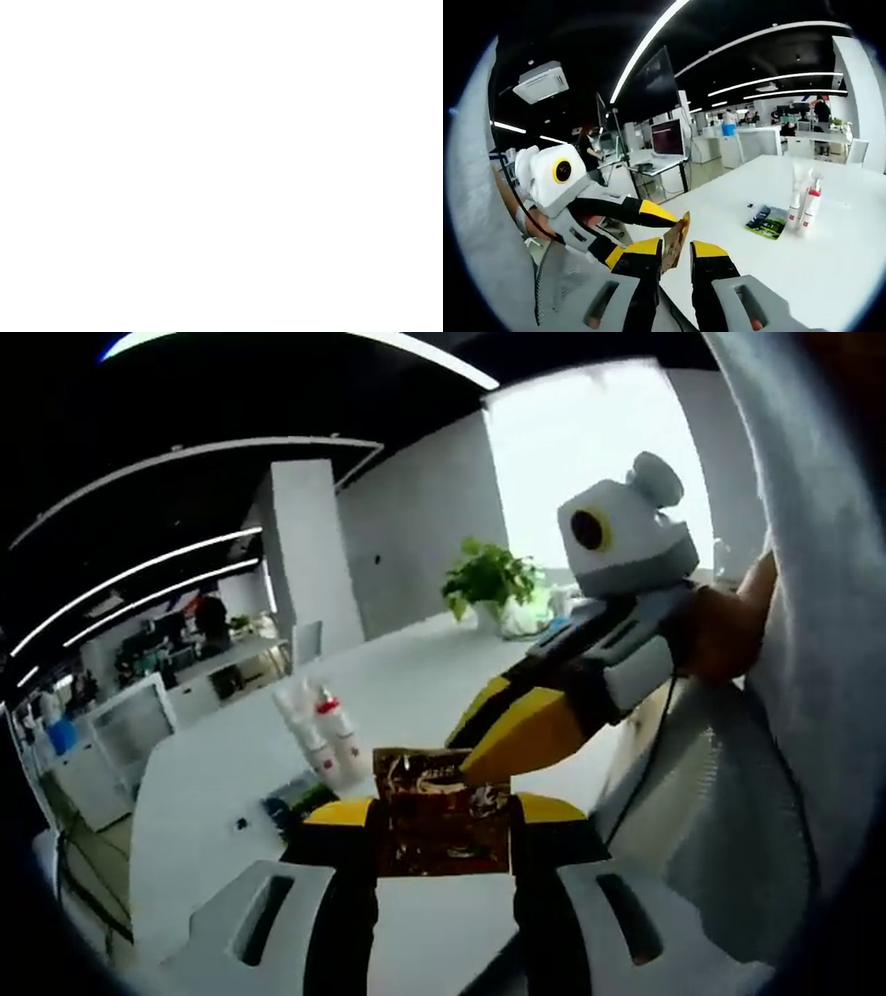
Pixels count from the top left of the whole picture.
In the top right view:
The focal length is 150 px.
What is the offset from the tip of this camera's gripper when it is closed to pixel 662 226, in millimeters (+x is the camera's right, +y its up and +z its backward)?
(-23, -4, -27)

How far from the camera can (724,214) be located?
1.537 ft

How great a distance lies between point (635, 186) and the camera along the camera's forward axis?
171.7cm

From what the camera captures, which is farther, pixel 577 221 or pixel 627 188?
pixel 627 188

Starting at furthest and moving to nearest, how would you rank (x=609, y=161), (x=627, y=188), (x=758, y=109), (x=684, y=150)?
1. (x=758, y=109)
2. (x=627, y=188)
3. (x=609, y=161)
4. (x=684, y=150)

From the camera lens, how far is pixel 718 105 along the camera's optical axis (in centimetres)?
516.2

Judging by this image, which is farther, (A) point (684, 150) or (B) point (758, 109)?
(B) point (758, 109)

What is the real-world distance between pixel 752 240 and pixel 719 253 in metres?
0.326

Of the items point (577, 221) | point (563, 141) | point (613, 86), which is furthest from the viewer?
point (563, 141)

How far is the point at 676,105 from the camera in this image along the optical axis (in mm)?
643

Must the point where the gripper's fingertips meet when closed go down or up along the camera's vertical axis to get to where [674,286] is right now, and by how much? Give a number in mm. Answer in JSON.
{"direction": "down", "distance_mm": 189}

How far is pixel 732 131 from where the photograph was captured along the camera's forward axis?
2819 millimetres

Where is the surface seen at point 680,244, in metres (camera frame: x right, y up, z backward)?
(0.006, -0.064, -0.122)

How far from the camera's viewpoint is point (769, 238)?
29.8cm

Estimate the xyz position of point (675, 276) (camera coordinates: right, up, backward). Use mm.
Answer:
(3, -235, -275)

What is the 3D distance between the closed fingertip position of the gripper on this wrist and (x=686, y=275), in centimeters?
22.8

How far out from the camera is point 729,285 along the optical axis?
1.82 inches

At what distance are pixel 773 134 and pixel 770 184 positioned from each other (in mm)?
689

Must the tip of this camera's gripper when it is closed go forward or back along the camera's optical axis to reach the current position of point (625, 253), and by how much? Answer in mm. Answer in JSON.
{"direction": "back", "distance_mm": 44}

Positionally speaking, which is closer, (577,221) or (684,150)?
(577,221)

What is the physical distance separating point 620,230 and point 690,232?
57.02 inches

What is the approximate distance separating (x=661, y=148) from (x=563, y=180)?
2.926 ft

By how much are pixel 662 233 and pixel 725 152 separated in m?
2.866

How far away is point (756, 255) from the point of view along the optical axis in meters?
0.265

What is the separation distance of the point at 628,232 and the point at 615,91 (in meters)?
3.639

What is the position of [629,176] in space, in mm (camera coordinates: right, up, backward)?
(-574, -35, -1849)

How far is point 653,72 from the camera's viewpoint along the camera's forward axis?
0.680m
